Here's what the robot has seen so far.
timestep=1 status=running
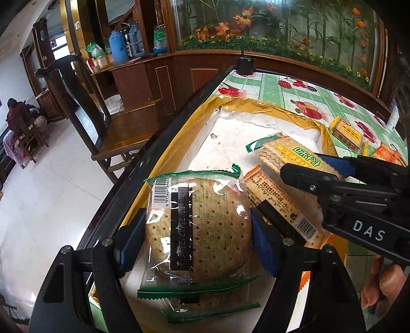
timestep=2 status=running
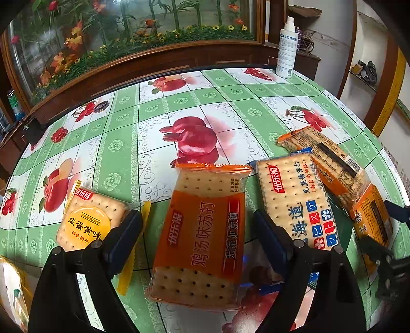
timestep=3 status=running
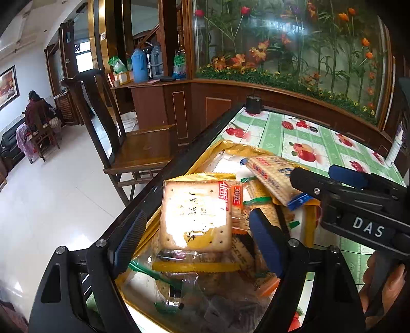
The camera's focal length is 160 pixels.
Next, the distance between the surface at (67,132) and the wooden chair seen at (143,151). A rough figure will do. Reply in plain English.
Going straight from the surface at (67,132) to the wooden chair seen at (143,151) covers 306 cm.
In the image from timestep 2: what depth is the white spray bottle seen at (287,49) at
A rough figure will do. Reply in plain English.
The camera is separated from the white spray bottle seen at (287,49) by 25 cm.
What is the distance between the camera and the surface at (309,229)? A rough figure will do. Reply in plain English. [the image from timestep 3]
Looking through the camera, the surface at (309,229) is about 16 cm away.
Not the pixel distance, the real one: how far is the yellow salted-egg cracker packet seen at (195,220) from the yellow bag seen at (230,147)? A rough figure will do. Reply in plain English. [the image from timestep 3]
The distance of the yellow salted-egg cracker packet seen at (195,220) from the yellow bag seen at (230,147) is about 19 cm.
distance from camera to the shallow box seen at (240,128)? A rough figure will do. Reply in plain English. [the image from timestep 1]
The distance between the camera and the shallow box seen at (240,128) comes out to 23 cm.
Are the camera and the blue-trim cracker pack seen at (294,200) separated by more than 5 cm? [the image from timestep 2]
yep
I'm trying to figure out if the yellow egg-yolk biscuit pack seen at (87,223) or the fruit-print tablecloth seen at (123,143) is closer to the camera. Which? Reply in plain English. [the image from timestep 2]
Between the yellow egg-yolk biscuit pack seen at (87,223) and the fruit-print tablecloth seen at (123,143), the lens is nearest to the yellow egg-yolk biscuit pack.
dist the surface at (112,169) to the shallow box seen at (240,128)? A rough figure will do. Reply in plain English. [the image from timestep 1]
Taking depth into account, the surface at (112,169) and the shallow box seen at (240,128) are 75 cm apart.
